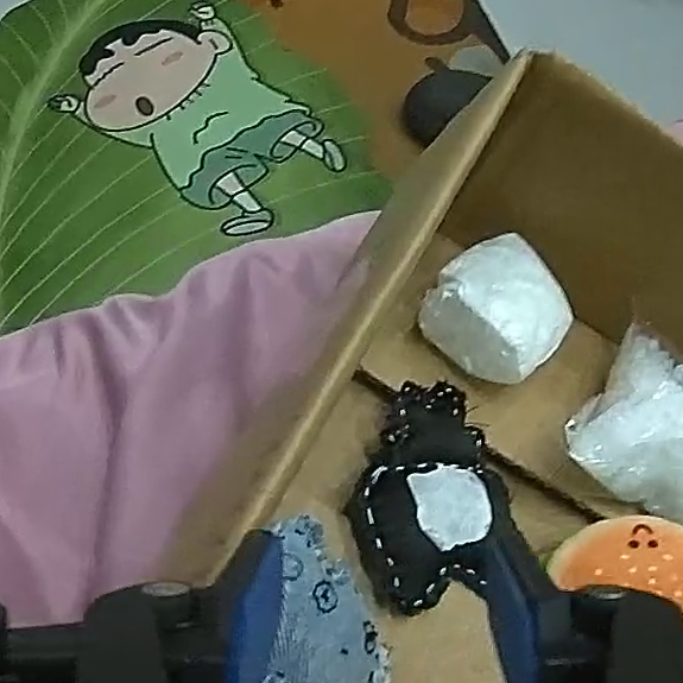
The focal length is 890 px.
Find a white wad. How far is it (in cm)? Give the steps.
Position in the image: (495, 310)
Edge pixels: (447, 262), (546, 361)
Apparent size = √((546 - 447)² + (361 - 262)²) = 140 px
Real size ≈ 4.5 cm
Depth = focal length · real size / apparent size = 890 · 4.5 / 140 = 28.6 cm
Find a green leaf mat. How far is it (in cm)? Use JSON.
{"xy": [18, 168], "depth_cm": 84.2}
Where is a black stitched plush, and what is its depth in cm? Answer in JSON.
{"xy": [434, 500], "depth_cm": 25.9}
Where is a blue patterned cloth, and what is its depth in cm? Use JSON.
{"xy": [327, 637], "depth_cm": 22.0}
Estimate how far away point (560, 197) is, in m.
0.29
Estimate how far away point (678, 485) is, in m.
0.28
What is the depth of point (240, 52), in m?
1.00
